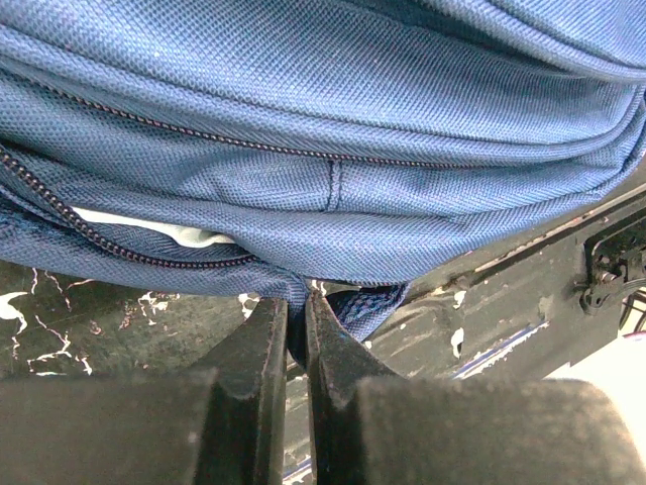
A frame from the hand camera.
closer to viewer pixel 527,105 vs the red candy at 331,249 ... Not in frame
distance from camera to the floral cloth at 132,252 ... Not in the image
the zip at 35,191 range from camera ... 0.11 meters
